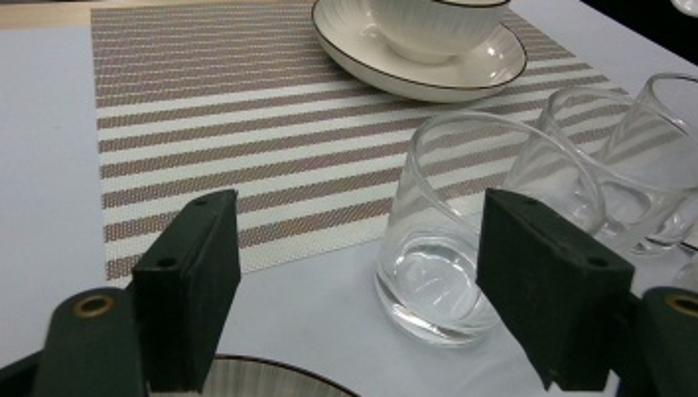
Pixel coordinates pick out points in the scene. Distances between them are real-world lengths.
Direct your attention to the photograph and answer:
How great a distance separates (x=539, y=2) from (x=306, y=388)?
0.575 metres

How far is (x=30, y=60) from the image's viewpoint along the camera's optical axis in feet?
0.960

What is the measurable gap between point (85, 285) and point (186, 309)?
0.156 m

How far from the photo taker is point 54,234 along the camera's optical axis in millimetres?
204

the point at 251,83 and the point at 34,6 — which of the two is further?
the point at 34,6

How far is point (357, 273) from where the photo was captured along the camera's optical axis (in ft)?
0.730

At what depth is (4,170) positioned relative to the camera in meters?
0.223

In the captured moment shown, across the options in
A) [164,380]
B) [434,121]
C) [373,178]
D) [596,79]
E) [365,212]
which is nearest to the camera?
[164,380]

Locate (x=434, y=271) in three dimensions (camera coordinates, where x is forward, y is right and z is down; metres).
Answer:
(0.169, 0.033, 0.028)

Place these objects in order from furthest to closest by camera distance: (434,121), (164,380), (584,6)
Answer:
(584,6)
(434,121)
(164,380)

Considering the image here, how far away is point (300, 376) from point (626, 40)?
555 millimetres

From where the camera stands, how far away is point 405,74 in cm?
35.4

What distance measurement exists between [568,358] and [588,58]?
1.542 ft

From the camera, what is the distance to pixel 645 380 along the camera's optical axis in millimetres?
65

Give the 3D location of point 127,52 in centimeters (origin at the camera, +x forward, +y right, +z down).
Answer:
(32.0, -17.3, -11.4)

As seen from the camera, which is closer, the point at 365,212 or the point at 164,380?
the point at 164,380

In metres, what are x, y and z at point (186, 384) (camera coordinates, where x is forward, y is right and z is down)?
(0.070, -0.027, 0.031)

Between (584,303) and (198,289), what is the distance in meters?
0.064

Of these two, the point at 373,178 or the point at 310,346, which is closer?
the point at 310,346

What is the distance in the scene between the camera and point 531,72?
1.349 feet

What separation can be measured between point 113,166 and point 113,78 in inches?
3.67

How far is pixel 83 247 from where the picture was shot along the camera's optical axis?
0.202 m

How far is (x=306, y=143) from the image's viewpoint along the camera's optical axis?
0.933 ft
